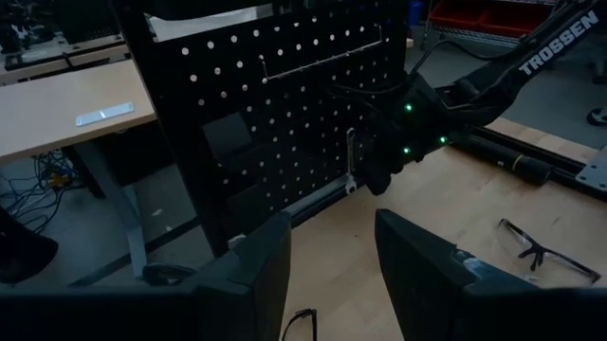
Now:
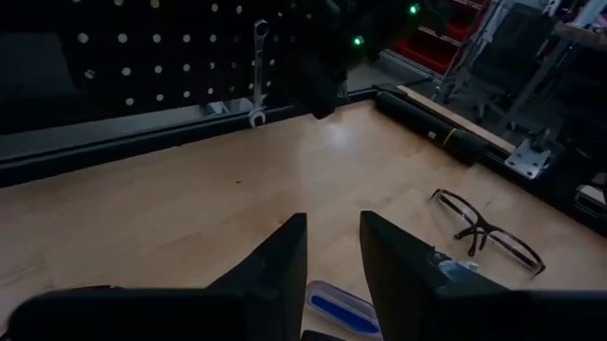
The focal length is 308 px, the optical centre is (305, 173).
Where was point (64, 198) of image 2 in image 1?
hidden
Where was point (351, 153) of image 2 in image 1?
[430, 197]
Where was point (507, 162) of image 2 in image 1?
[578, 177]
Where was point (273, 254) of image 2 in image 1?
on the gripper
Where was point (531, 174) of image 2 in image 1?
[604, 186]
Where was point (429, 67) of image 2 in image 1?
[519, 37]
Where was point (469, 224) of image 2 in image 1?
[531, 245]
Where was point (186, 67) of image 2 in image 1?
[311, 171]
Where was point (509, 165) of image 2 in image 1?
[580, 180]
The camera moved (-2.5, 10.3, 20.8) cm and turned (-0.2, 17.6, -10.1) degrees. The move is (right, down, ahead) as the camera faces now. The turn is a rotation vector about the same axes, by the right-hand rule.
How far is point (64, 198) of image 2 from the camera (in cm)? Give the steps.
Same point in image 1: hidden, so can't triangulate
Depth by eye ≈ 27.7 cm
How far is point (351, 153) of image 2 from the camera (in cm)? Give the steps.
Same point in image 1: (430, 197)
Lens distortion: small
Corrected for the turn = (430, 197) rotated by (0.2, -17.6, 10.1) degrees = (324, 206)
Disparity in y = 206 − 153 = 53 px
Pixels from centre = 206 − 173 = 33 px
Depth = (focal length × move down − pixels from centre × move ahead) ÷ disparity = (308 × 10.3 − 33 × 20.8) ÷ 53 = (3172.4 − 686.4) ÷ 53 = 2486 ÷ 53 = 46.9 cm
